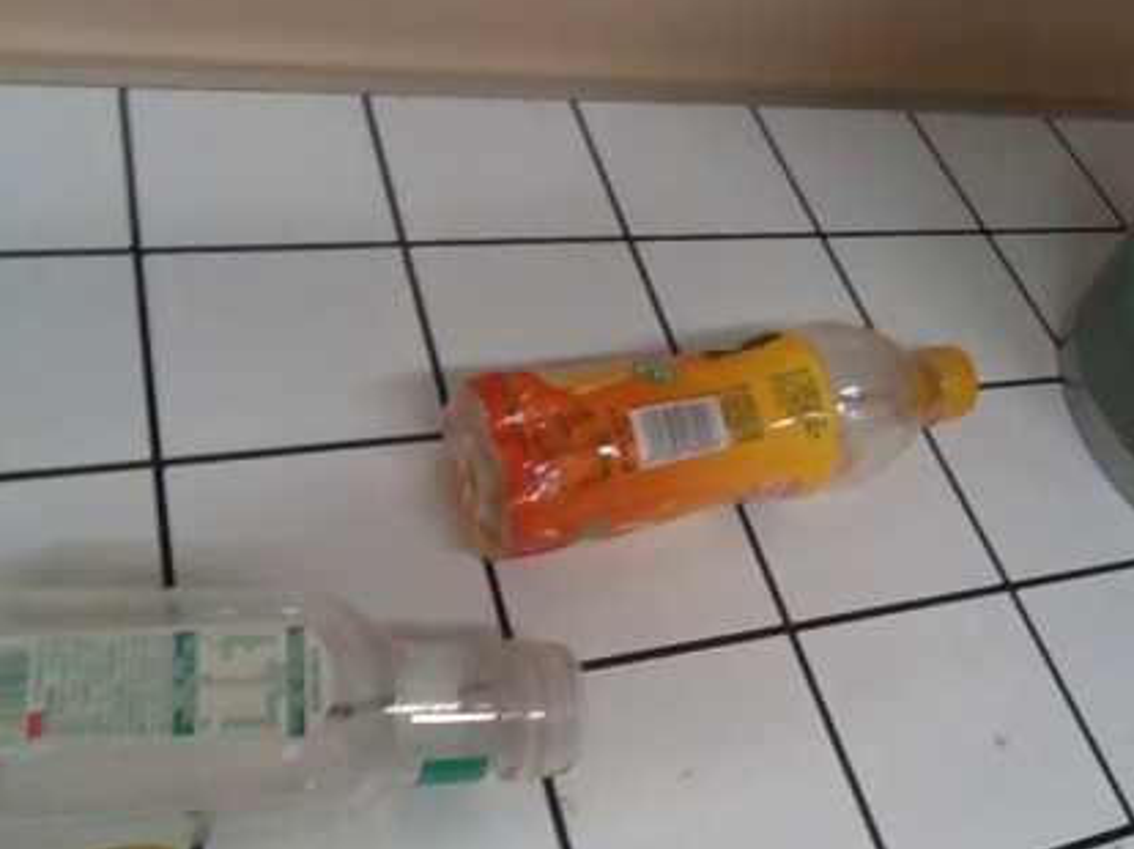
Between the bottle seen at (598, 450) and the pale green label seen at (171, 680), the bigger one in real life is the bottle.
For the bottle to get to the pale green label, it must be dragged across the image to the left.
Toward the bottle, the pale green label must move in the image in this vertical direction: up.
